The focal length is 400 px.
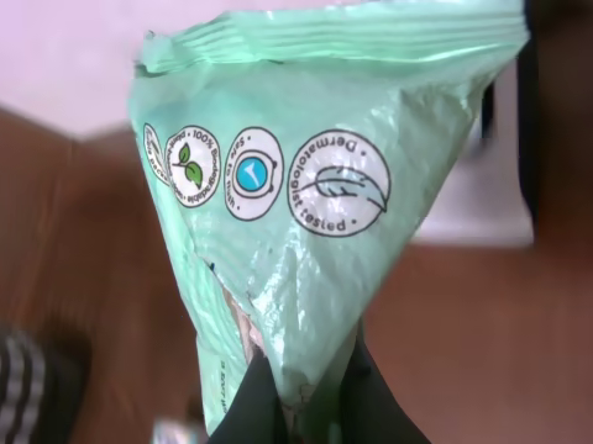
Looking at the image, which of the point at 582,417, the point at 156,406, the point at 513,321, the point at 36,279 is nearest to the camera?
the point at 582,417

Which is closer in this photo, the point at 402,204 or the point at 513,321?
the point at 402,204

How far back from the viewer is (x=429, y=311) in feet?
0.787

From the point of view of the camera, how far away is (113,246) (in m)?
0.552

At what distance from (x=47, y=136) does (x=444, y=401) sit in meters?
0.830

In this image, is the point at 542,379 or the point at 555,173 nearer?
the point at 542,379

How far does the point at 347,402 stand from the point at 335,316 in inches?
0.57

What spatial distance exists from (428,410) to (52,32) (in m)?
0.530

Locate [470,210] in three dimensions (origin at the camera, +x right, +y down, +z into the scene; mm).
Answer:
(86, -6, 198)

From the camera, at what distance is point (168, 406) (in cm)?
37.0

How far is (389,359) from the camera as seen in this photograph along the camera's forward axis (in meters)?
0.246

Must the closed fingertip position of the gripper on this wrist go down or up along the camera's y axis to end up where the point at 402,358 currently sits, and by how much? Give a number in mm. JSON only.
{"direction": "down", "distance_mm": 48}

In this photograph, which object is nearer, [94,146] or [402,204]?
[402,204]

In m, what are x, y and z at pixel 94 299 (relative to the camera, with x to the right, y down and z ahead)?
(-0.272, 0.104, 0.539)

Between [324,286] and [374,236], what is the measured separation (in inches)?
0.47

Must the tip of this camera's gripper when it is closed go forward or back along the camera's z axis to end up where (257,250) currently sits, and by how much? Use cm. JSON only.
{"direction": "back", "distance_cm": 2.0}

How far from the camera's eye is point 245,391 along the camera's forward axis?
68 millimetres

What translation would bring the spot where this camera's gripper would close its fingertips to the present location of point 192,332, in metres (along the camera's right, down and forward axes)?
(-0.099, 0.070, 0.285)

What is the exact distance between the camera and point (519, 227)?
195 millimetres

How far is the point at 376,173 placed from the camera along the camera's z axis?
6.6 centimetres

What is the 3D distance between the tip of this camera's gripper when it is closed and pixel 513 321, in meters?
0.162

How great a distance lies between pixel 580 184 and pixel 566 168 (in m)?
0.012

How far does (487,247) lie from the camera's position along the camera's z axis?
0.749 feet

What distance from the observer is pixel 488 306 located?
21.9cm

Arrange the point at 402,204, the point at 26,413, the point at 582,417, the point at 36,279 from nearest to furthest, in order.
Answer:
1. the point at 402,204
2. the point at 582,417
3. the point at 26,413
4. the point at 36,279

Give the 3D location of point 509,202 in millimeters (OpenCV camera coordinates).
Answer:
(98, -9, 183)

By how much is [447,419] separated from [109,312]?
427mm
